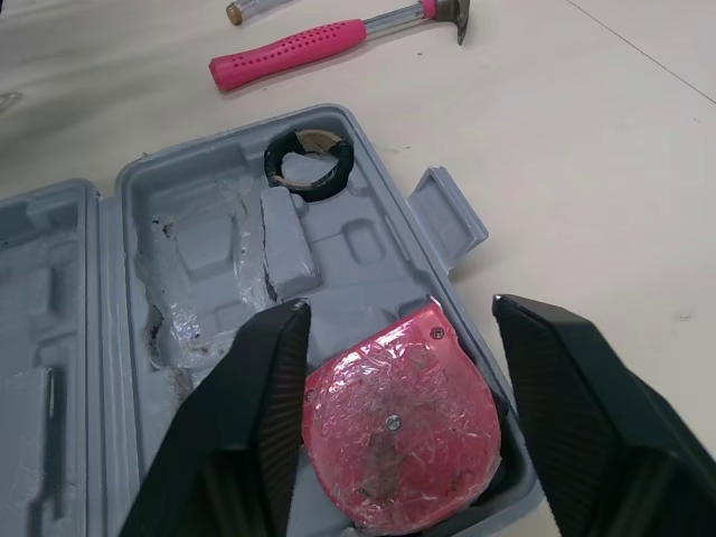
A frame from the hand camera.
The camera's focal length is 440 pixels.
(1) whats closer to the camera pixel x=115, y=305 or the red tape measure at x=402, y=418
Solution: The red tape measure at x=402, y=418.
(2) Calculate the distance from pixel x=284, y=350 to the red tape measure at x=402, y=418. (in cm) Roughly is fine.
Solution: The distance is about 8 cm.
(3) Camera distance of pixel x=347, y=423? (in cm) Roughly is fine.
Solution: Pixel x=347, y=423 sits about 14 cm away.
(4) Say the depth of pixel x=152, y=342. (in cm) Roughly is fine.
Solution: I'd say 17 cm.
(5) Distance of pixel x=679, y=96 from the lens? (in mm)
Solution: Its depth is about 268 mm.
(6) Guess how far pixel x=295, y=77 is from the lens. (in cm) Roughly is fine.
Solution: That's 31 cm.
